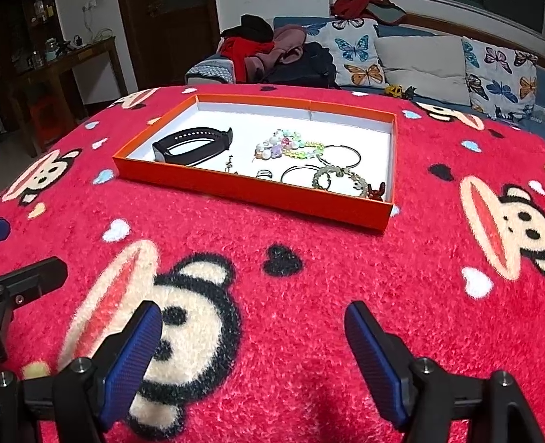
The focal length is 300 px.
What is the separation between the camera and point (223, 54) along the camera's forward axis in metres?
1.34

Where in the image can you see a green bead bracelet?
(340, 179)

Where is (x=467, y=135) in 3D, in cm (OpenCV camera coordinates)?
(30.1, -13.3, 36.9)

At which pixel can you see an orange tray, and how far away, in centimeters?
(256, 194), 25.9 centimeters

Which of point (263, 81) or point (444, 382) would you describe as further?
point (263, 81)

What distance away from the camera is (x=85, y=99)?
7.960ft

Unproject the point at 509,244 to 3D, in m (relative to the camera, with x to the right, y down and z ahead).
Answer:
(0.231, 0.020, 0.218)

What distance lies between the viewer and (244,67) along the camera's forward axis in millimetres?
1325

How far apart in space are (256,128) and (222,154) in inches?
2.82

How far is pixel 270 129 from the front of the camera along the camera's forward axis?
0.37 meters

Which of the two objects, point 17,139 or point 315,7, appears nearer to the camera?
point 315,7

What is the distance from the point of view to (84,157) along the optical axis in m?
0.38

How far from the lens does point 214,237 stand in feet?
0.79

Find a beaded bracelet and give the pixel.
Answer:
(289,145)

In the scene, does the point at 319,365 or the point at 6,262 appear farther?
the point at 6,262

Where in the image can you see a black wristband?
(191, 145)

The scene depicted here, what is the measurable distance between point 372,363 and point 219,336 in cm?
11.8

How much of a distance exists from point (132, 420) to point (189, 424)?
3.6cm

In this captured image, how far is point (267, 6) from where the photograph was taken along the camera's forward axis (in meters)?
1.64

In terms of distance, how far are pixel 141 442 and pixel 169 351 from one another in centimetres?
6.5

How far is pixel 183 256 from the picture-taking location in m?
0.23
